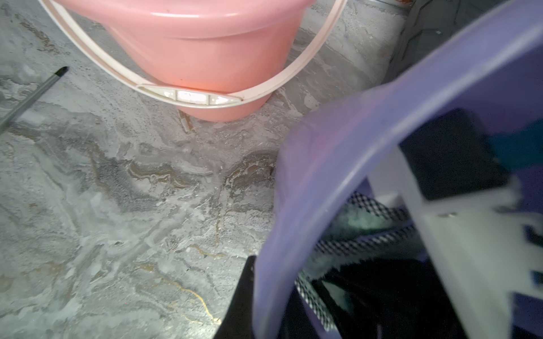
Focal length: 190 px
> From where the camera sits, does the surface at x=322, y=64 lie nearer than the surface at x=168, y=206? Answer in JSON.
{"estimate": false}
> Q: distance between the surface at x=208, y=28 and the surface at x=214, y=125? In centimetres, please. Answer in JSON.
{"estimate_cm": 15.9}
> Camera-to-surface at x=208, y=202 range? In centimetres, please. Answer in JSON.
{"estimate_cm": 23.1}
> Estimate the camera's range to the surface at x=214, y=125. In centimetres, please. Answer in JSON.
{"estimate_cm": 25.1}
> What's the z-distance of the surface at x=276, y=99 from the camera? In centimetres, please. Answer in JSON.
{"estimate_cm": 26.9}
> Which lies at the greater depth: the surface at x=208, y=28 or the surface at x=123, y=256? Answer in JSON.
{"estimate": "surface at x=123, y=256"}
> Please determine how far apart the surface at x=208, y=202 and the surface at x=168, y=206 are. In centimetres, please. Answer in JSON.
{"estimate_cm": 4.6}
